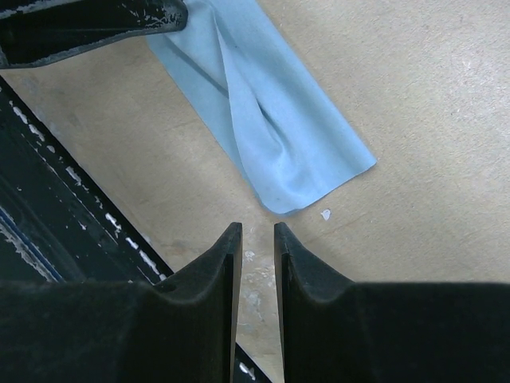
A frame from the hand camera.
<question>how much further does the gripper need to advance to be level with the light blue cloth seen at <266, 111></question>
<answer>In the pointing direction, the distance still to close between the jaws and the light blue cloth seen at <266, 111> is 6.1 cm.</answer>
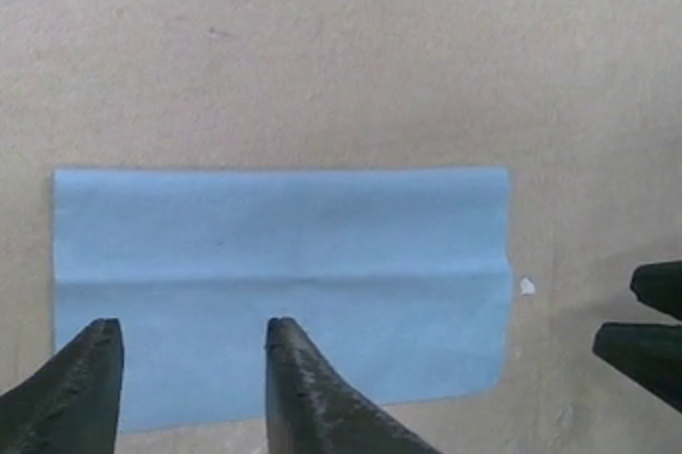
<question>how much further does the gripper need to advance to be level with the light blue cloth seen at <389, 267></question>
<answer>In the pointing direction, the distance still to close between the jaws and the light blue cloth seen at <389, 267> is 6.0 cm.</answer>
